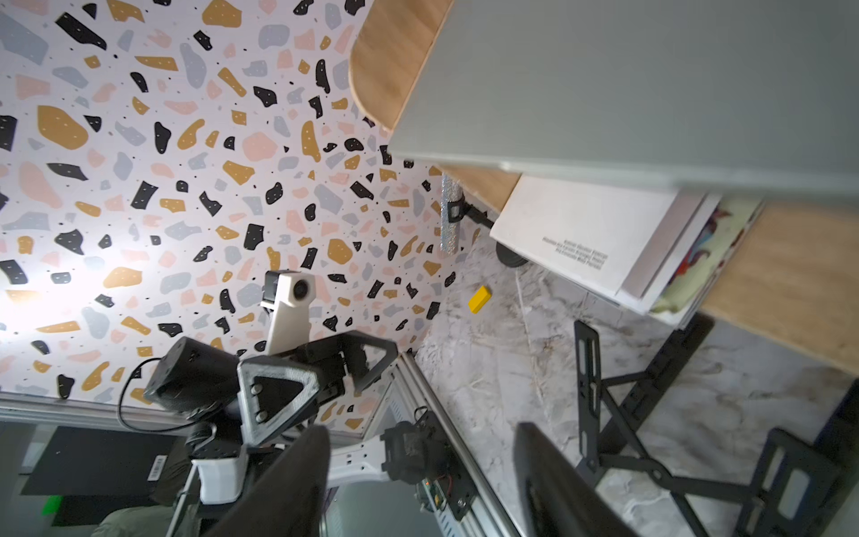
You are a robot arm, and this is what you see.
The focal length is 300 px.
the black folding stand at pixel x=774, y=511 relative to the jaws, all three axes please
In cm, please.

Right 25.5 cm, down 15.9 cm, forward 6.1 cm.

